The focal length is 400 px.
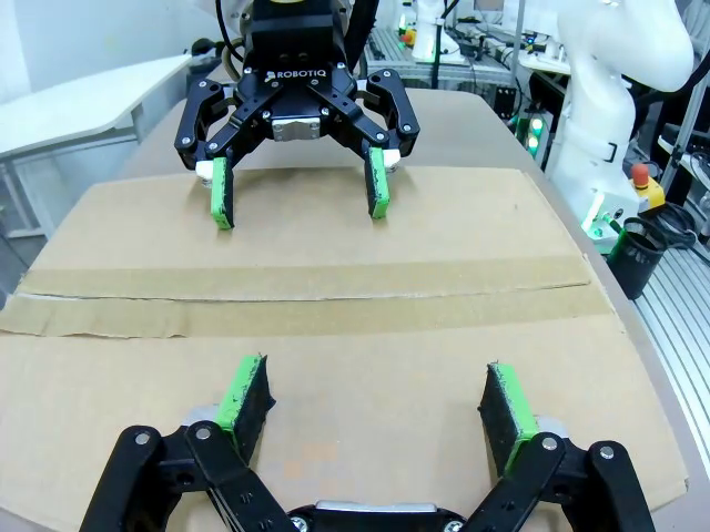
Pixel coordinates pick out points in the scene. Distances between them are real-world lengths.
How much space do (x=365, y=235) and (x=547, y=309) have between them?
0.11m

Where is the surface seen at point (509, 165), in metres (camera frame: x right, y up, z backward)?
(0.207, 0.144, -0.505)

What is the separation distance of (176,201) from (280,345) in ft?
0.47

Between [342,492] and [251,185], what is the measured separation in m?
0.21

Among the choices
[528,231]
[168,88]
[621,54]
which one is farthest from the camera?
[168,88]

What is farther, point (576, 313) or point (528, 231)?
point (528, 231)

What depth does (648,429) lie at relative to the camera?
0.13m

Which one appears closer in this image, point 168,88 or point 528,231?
point 528,231

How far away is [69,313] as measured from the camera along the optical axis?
179 millimetres

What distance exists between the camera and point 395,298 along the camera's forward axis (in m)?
0.19

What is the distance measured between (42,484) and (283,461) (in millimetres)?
102

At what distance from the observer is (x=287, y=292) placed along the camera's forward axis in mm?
193

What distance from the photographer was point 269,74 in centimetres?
24.4

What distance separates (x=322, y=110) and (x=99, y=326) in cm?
18.4

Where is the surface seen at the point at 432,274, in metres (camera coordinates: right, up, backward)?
(0.039, -0.001, -0.203)

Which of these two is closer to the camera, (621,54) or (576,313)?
(576,313)

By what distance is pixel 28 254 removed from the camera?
143.1 centimetres

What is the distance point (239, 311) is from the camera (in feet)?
0.60

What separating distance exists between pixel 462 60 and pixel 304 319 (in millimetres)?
1580

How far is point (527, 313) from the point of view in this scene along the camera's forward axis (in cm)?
18.3

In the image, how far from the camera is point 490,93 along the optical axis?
1506 millimetres

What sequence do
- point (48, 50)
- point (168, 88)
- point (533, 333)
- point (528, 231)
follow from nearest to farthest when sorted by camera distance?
point (533, 333), point (528, 231), point (48, 50), point (168, 88)

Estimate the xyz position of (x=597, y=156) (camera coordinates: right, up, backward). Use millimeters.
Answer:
(379, 181, -537)
